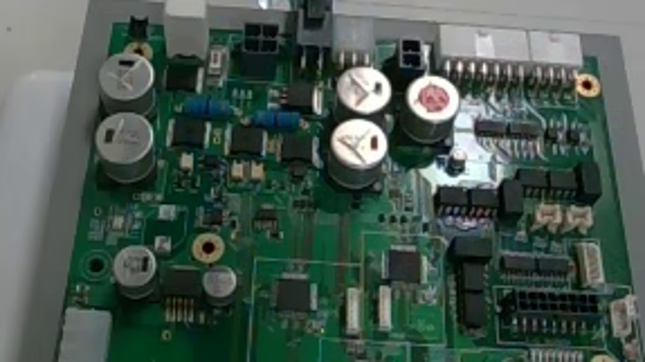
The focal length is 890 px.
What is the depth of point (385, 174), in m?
0.285
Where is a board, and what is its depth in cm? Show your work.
Position in the image: (423, 309)
Endpoints: (75, 232), (627, 260)
Apparent size = √((627 - 75)² + (260 - 232)²) = 553 px
Real size ≈ 17.1 cm
Distance = focal length · real size / apparent size = 890 · 17.1 / 553 = 27.5 cm
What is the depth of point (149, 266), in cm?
25.2
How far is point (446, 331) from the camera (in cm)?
26.1
